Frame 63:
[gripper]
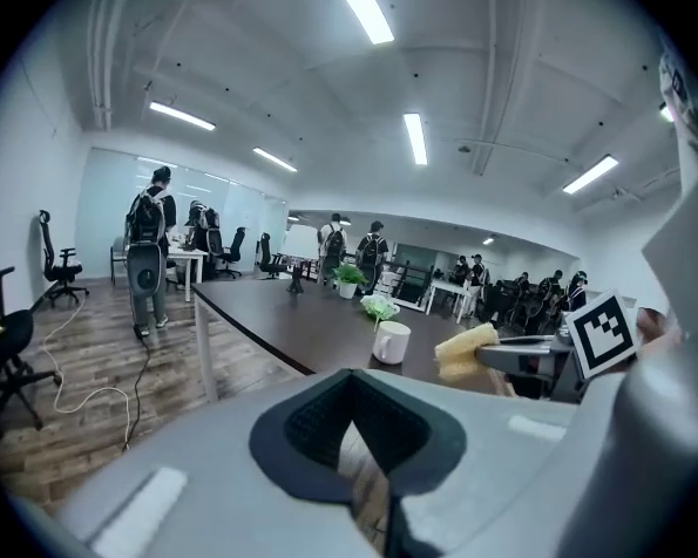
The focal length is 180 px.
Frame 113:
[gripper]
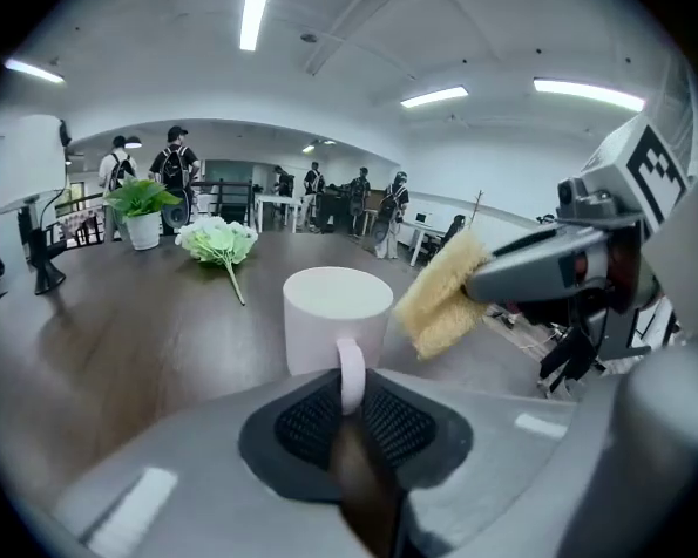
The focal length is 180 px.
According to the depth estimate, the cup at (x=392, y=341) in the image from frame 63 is 1.4 ft from the camera.
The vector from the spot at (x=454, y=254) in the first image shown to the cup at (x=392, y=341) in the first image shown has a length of 16.4 ft.
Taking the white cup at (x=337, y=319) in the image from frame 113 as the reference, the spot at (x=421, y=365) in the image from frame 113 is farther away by 0.3 ft.
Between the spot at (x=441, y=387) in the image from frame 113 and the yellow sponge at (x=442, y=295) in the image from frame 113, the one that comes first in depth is the spot at (x=441, y=387) in the image from frame 113.
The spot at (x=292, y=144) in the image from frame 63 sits 12.7 ft from the camera.
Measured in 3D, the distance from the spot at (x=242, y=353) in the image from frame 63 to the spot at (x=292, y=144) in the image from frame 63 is 16.1 ft.
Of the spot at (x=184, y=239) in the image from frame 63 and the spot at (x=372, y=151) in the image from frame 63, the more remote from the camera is the spot at (x=372, y=151) in the image from frame 63.
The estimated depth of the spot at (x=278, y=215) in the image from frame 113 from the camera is 14.0 ft.
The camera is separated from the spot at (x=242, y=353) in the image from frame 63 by 4.5 ft.
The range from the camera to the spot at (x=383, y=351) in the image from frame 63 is 1.4 ft.
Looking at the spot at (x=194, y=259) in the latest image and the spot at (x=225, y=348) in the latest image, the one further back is the spot at (x=194, y=259) in the latest image.
